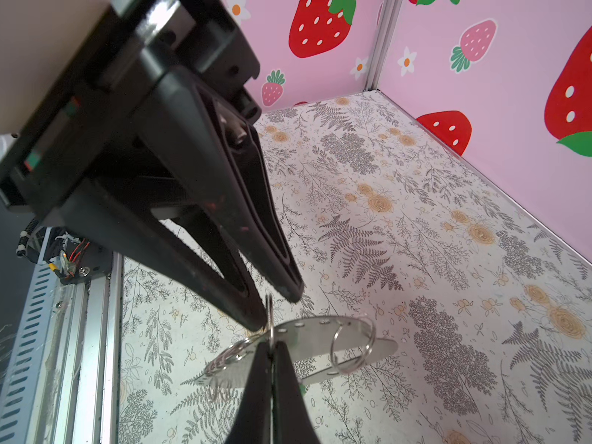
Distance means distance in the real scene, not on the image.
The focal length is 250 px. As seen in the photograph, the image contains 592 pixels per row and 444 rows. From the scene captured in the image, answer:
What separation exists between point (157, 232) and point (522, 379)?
451 mm

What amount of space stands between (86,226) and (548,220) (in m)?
0.68

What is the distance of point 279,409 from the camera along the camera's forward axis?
65 millimetres

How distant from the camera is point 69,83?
2.79 inches

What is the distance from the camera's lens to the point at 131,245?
82 mm

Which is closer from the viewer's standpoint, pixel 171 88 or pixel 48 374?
pixel 171 88

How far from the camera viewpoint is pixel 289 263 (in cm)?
10.7

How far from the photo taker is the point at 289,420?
6.2 cm

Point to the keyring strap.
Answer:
(309, 342)

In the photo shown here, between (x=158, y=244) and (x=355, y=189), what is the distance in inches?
18.53

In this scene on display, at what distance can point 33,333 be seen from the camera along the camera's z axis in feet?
1.02

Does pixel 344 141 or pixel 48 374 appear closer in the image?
pixel 48 374

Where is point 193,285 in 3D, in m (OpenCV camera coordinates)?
(-0.038, 0.021, 0.088)

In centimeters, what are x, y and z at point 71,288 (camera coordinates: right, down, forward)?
(-34.5, 9.6, 35.1)

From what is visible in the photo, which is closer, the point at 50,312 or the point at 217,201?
the point at 217,201

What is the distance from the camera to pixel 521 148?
516 mm

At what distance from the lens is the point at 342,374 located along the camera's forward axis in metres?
0.32

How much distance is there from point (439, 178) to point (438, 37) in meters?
0.32
